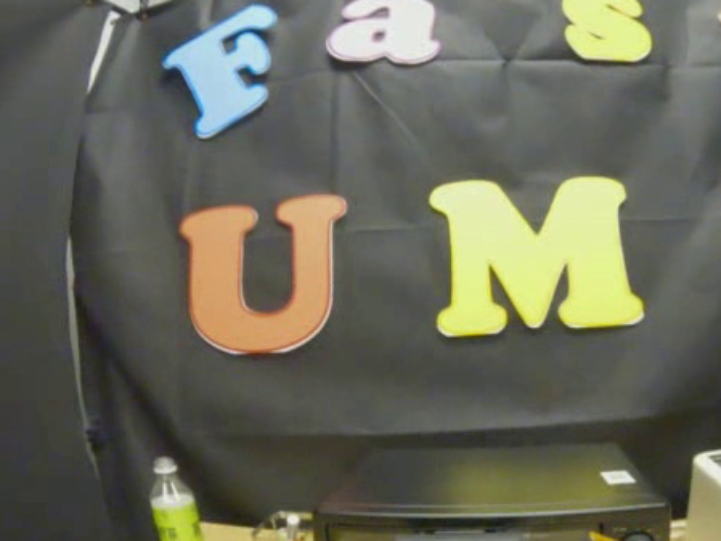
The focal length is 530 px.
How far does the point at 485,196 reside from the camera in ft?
2.90

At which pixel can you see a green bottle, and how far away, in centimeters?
[179,524], 55.8 centimeters

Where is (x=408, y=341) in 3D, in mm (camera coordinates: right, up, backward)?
(75, -127, -819)

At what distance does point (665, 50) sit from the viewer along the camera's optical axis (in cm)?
89.1

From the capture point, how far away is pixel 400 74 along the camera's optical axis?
3.217ft

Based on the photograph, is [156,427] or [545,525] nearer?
[545,525]

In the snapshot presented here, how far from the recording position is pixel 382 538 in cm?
40.3

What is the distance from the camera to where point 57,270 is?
0.92m

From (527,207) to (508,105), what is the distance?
24.8cm

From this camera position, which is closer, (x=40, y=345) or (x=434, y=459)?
(x=434, y=459)

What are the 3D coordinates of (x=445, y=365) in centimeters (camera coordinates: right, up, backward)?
(13.1, -16.7, -79.4)

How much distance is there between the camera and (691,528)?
0.47 metres

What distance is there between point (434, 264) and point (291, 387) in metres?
0.33

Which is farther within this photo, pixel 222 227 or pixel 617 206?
pixel 222 227

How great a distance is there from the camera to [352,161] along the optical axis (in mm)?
950

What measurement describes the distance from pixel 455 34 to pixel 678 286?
28.36 inches

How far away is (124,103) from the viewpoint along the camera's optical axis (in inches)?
42.00

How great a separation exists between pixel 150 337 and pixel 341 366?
37.1 cm
